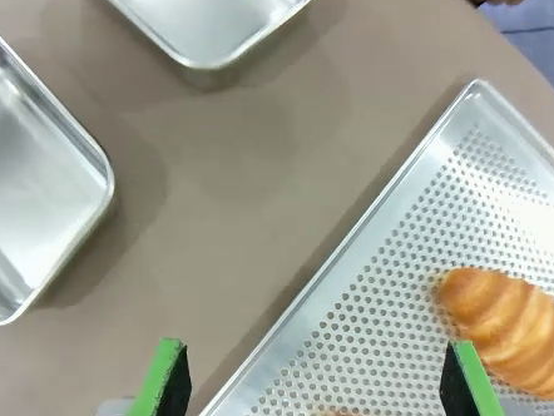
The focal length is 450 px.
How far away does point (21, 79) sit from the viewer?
0.28 metres

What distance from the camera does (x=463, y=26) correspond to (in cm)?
34.6

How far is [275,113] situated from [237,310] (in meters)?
0.14

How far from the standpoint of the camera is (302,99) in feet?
1.04

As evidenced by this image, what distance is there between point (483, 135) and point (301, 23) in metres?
0.17

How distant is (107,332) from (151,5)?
0.24 m

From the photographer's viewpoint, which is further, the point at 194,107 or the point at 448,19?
the point at 448,19

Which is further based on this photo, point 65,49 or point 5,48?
point 65,49

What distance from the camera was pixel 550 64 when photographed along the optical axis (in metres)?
1.43

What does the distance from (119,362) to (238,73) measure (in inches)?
8.48

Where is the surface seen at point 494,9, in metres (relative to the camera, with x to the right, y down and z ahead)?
(0.788, -0.744, 1.432)

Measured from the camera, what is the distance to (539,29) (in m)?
1.45

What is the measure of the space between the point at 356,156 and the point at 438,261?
0.10 meters

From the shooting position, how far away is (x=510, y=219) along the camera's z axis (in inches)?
12.64

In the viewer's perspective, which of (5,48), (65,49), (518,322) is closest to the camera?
(5,48)

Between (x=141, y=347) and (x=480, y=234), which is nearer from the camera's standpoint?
(x=141, y=347)

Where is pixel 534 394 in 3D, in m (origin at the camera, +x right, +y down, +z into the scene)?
(0.192, 0.142, 0.283)

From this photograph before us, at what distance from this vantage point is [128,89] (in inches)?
12.04

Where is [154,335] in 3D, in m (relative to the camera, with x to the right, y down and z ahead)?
(-0.081, 0.083, 0.283)

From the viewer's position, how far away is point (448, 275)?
29.4 cm

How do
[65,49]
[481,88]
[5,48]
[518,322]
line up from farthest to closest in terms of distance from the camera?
[481,88] → [65,49] → [518,322] → [5,48]

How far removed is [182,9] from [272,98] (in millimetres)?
101

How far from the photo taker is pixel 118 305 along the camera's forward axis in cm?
28.4
